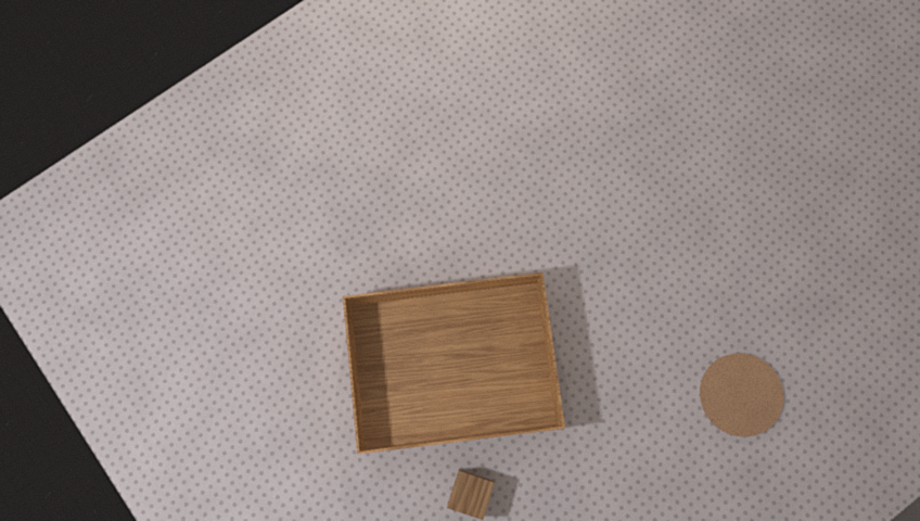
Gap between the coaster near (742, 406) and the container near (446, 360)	6.6 in
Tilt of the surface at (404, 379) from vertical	90 deg
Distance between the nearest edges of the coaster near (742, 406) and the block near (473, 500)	10.1 in
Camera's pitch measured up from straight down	11 deg
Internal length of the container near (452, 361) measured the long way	8.6 in
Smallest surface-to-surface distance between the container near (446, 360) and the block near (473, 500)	1.2 in
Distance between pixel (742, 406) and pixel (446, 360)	13.6 in
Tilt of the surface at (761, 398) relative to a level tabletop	0 deg
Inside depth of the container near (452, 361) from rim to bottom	2.2 in
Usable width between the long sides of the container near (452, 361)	6.6 in
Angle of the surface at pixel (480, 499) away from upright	90 deg
